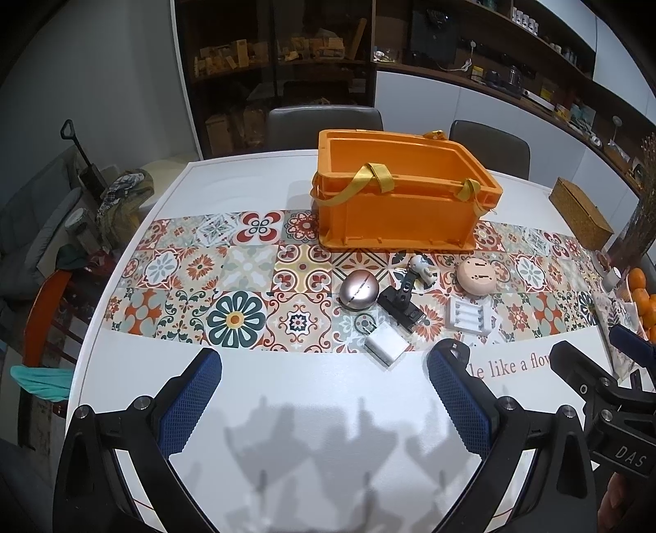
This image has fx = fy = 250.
> How distant is the surface at 191,115 from the surface at 469,203 (centimetres)? Use a full sentence.
distance from the surface at 469,203 to the surface at 191,115 is roughly 122.9 centimetres
> Work out how much farther the surface at 221,333 lies from the camera than the surface at 501,406 does. (Unit: centimetres) Use a full sentence.
The surface at 221,333 is farther from the camera than the surface at 501,406 by 27.0 centimetres.
> whats closer to the camera the surface at 165,142 or the surface at 112,289
Use a full sentence.
Between the surface at 165,142 and the surface at 112,289, the one closer to the camera is the surface at 112,289.
